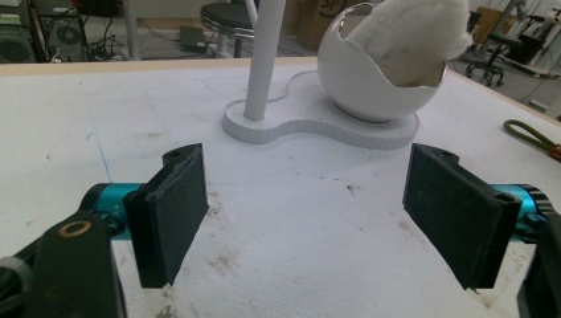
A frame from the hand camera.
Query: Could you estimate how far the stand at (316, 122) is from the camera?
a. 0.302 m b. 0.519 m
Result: a. 0.302 m
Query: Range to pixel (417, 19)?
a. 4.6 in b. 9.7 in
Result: b. 9.7 in
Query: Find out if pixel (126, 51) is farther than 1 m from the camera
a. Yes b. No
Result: a. Yes
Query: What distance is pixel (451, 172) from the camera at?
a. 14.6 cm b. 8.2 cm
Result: b. 8.2 cm
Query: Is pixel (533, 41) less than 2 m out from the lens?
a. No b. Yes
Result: a. No
